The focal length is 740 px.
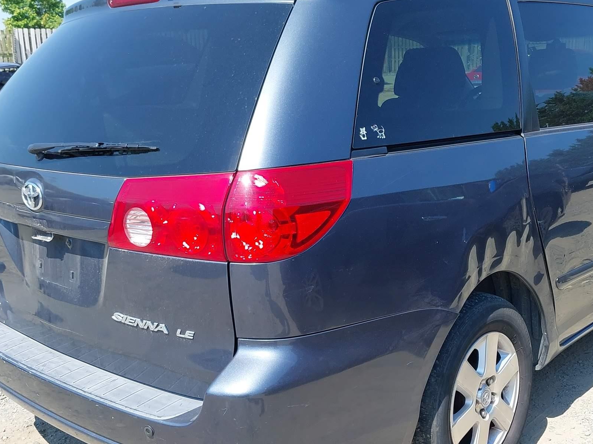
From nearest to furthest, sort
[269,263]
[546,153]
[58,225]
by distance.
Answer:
[269,263], [58,225], [546,153]

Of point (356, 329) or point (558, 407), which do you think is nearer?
point (356, 329)

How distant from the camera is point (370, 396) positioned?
2.24m

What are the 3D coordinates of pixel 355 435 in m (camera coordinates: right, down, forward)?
(0.18, 0.65, 2.25)

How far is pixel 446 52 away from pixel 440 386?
119cm

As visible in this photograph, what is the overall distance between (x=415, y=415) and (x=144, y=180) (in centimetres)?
114

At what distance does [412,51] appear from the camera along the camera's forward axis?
2.54 meters

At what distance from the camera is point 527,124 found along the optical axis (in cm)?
288

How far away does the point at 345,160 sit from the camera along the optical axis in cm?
219

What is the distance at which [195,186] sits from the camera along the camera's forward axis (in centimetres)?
210

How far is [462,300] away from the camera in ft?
8.07

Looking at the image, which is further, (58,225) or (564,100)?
(564,100)

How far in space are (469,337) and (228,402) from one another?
918 millimetres

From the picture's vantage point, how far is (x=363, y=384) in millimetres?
2207

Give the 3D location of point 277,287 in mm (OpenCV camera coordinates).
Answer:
(-52, 179, 2037)

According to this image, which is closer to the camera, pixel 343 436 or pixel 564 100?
pixel 343 436

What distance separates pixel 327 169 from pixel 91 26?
4.00 feet

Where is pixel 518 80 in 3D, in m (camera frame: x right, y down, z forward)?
(0.89, -0.57, 2.91)

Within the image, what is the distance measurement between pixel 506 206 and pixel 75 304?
152 cm

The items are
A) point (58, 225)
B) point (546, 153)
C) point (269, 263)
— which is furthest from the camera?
point (546, 153)

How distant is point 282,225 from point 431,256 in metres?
0.56

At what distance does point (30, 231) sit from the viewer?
8.57ft

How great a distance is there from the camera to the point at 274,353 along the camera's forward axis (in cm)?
206
